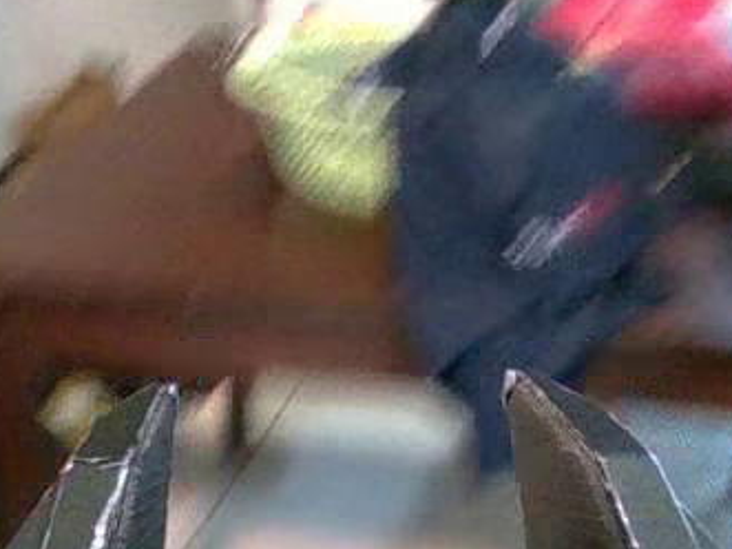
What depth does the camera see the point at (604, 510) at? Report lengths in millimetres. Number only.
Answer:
85
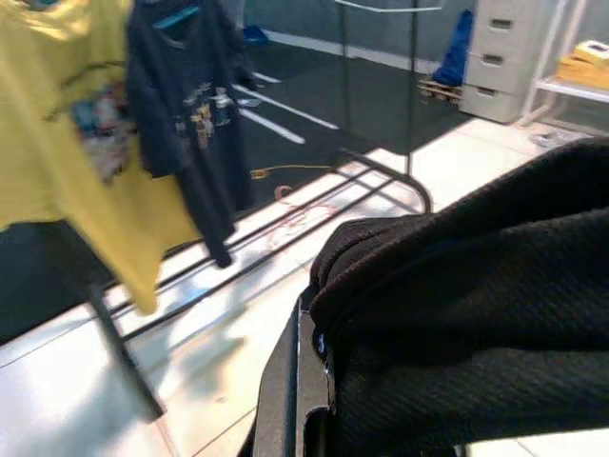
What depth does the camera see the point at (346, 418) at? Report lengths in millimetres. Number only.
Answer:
67
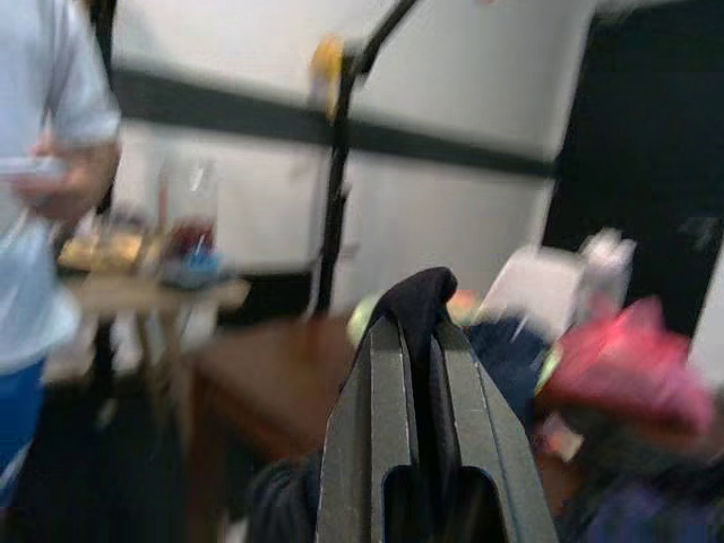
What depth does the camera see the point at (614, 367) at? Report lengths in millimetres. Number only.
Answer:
668
